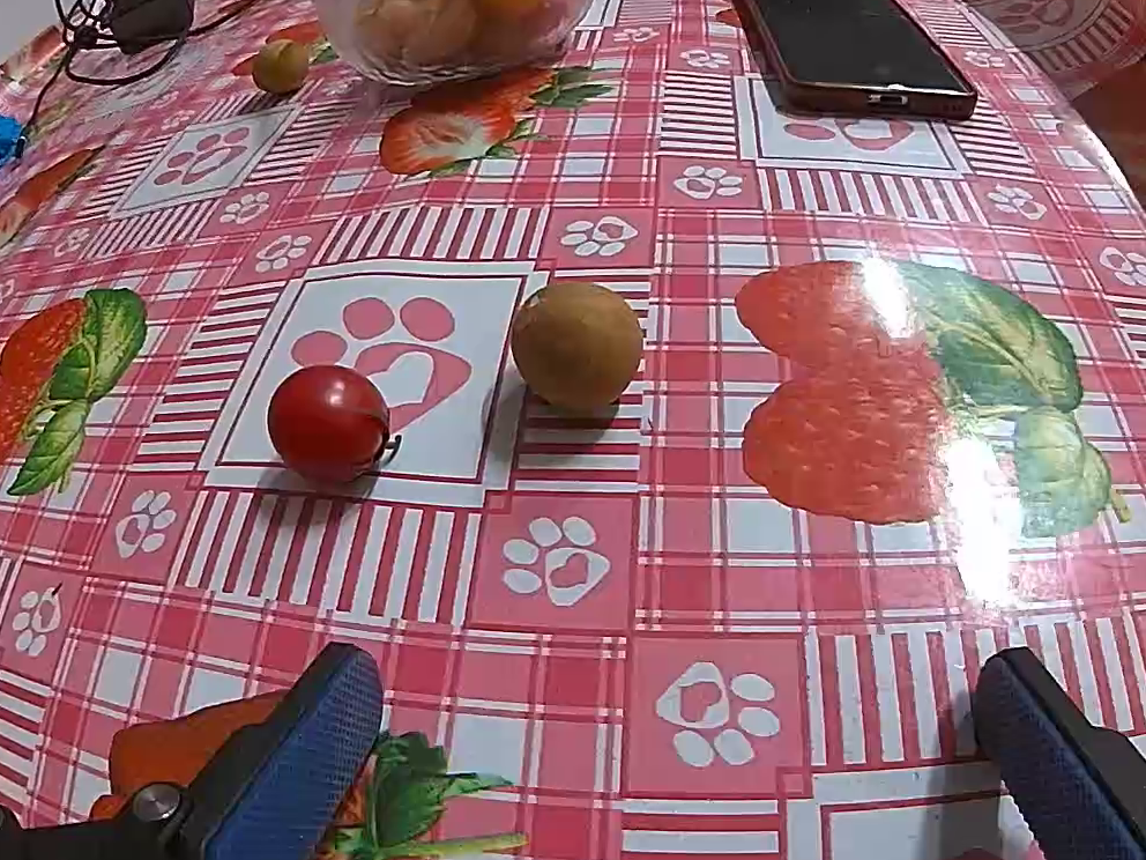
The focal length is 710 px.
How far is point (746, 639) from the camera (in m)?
0.118
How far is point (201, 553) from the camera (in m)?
0.123
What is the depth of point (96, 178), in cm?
22.9
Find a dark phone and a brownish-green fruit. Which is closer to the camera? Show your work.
Dark phone: at (848, 45), depth ≈ 24.3 cm
Brownish-green fruit: at (579, 348), depth ≈ 13.1 cm
Depths: 13.1 < 24.3
Closer: brownish-green fruit
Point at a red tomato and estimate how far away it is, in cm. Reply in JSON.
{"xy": [330, 423], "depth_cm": 12.1}
